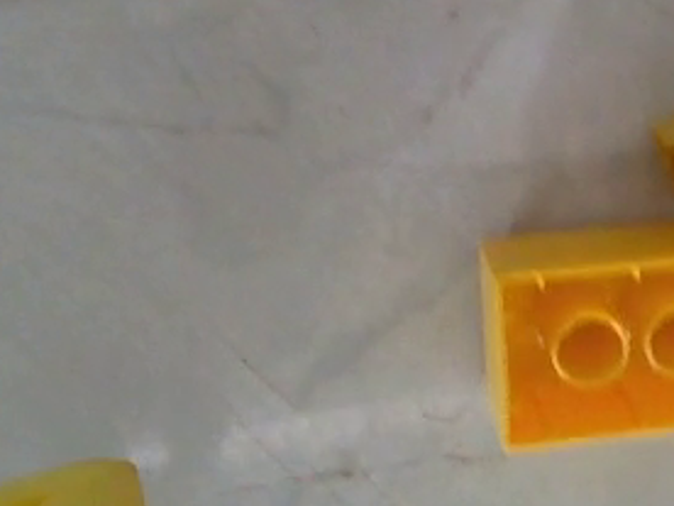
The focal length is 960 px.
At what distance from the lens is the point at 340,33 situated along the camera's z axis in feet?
0.54

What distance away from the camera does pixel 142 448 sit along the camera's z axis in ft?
0.62

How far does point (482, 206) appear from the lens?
0.17 m

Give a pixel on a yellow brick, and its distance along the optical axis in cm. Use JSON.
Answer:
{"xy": [631, 333], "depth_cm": 16.0}

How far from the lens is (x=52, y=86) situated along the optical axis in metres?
0.17

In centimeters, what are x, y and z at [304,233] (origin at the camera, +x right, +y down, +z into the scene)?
(-0.6, -0.4, 17.6)

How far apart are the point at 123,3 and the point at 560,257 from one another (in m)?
0.09

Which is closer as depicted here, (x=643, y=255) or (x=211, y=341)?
(x=643, y=255)

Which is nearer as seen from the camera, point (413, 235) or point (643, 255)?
point (643, 255)

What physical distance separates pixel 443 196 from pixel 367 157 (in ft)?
0.05

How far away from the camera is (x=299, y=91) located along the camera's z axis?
16.8cm

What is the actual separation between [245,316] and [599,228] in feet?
0.22

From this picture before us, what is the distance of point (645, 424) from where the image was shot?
162mm

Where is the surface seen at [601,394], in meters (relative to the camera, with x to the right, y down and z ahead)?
(0.045, 0.024, 0.162)

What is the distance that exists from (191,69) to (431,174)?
4.6 cm

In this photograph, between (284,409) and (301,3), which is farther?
(284,409)

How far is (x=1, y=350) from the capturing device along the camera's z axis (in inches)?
7.20

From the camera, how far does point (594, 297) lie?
0.16 meters
